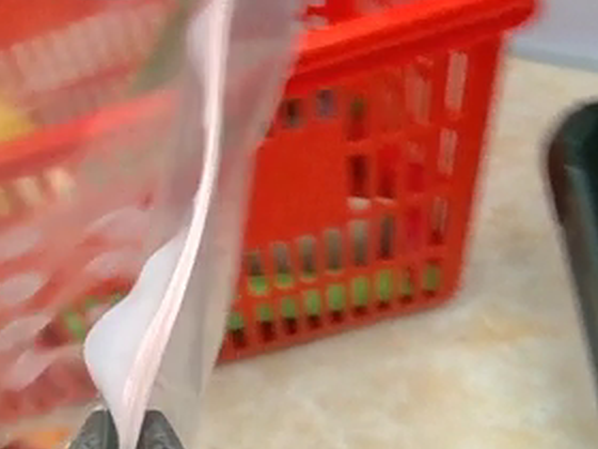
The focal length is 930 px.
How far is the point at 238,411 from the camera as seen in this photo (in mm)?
562

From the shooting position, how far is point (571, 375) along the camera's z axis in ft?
1.816

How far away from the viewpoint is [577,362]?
55.9cm

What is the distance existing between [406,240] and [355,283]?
0.131 feet

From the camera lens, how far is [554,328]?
577 millimetres

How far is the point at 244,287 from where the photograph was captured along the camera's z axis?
0.523 metres

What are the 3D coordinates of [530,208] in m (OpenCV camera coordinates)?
(0.151, -0.009, 0.649)

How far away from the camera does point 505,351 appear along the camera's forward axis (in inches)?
22.42

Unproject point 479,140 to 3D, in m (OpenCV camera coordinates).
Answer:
(0.087, -0.041, 0.486)

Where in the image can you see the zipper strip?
[191,255]

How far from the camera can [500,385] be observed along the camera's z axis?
1.816 feet

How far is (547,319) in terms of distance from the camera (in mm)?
583
